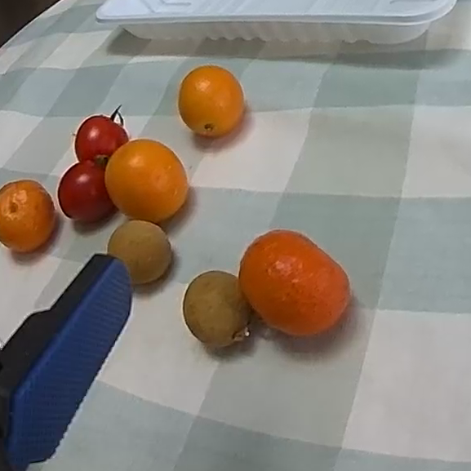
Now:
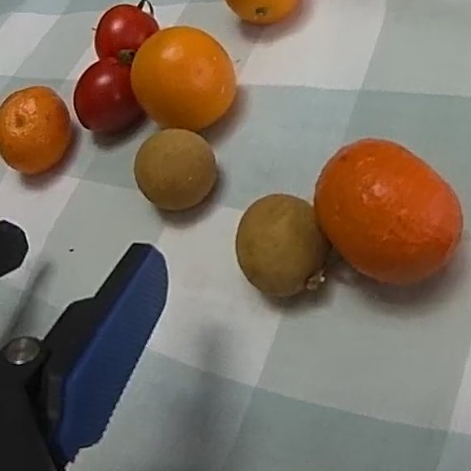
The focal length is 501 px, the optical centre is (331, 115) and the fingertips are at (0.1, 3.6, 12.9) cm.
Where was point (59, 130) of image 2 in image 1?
[46, 217]
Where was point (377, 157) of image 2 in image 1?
[279, 243]
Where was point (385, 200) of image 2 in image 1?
[283, 272]
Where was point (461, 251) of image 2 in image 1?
[353, 315]
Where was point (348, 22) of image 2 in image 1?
[278, 137]
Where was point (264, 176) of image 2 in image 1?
[206, 261]
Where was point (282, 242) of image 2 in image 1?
[215, 305]
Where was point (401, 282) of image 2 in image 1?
[302, 334]
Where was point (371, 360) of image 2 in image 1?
[284, 395]
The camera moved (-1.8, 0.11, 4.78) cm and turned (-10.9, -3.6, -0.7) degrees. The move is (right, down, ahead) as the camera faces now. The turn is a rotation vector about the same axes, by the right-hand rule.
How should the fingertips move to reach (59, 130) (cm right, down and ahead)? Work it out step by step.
Match in image 1: (46, 217)
Lens distortion: too large to triangulate
Estimated depth ≈ 18.7 cm
Right of the camera ≈ -11.3 cm
Down from the camera ≈ 0.6 cm
From the fingertips = (right, down, depth) - fingertips = (-11.3, 0.6, 18.7) - (0.1, 3.6, 12.9) = (-11.4, -3.0, 5.8) cm
Between the fingers? no
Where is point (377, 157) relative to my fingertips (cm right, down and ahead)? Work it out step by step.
Match in image 1: (279, 243)
Lens distortion: small
Without the rotation = (279, 243) rotated by (10.9, 3.6, 0.7) degrees = (311, 144)
Shift in x = 311 - 377 = -66 px
Pixels from centre = 311 - 331 = -20 px
Depth = (focal length × move right - pixels from centre × move ahead) / shift = (501 × (-1.8) - (-20) × 4.78) / (-66) = (-901.8 - (-95.6)) / (-66) = -806.2 / (-66) = 12.2 cm
Right of the camera = (x - centre x) × depth / focal length = (377 - 331) × 12.2 / 501 = 1.1 cm
Down from the camera = (y - centre y) × depth / focal length = (157 - 115) × 12.2 / 501 = 1.0 cm
From the fingertips = (right, down, depth) - fingertips = (1.1, 1.0, 12.2) - (0.1, 3.6, 12.9) = (1.0, -2.6, -0.7) cm
Between the fingers? no
